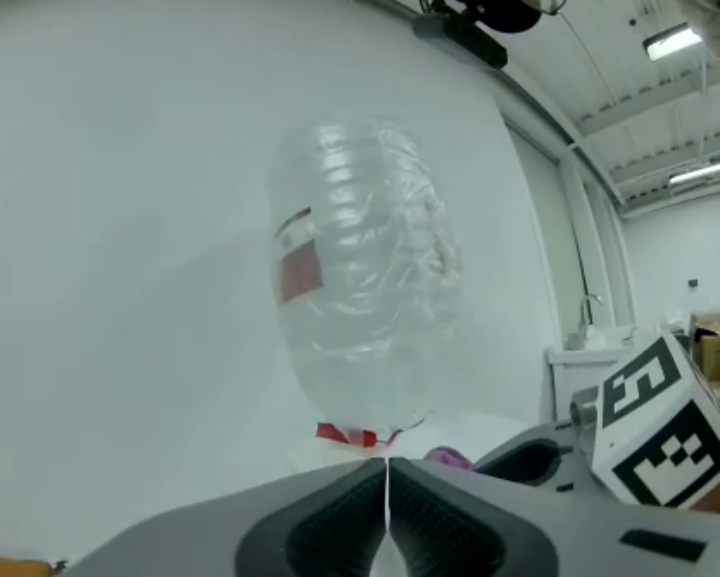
### Which is nearer to the camera, would you say: the spot at <544, 413> or the bottle near <360, 273>?
the bottle near <360, 273>

### Say the depth of the spot at <313, 125>. (in mm)
345 mm

### I'd like to know the distance between the bottle near <360, 273> and the spot at <261, 339>. (in mm)
315 mm

### Give the depth of the spot at <284, 501> relative to the camera. (in mm)
63 mm

### Let me know the depth of the spot at <225, 202>. (in mm)
546 mm

